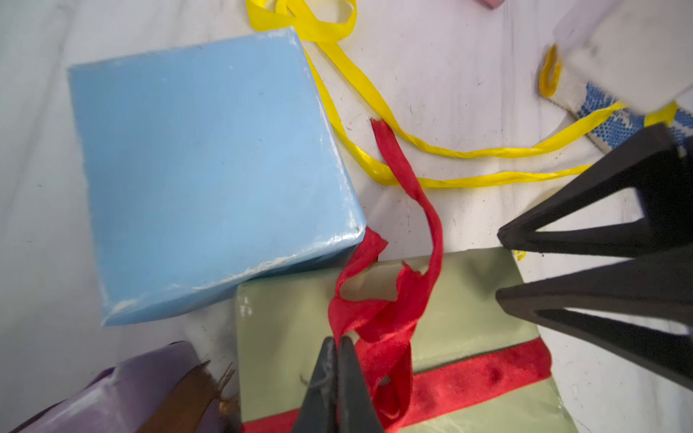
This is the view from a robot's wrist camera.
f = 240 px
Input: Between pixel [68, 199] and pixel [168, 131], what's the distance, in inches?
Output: I'd say 5.4 in.
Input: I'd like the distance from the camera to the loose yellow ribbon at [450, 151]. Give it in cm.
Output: Somewhere near 23.2 cm.
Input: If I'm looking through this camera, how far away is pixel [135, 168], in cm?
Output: I'd say 12.3 cm.
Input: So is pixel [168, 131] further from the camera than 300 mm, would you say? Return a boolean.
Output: False
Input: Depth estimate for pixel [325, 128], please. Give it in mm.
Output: Somewhere near 141 mm.
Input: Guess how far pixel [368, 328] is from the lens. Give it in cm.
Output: Roughly 11.7 cm from the viewpoint.
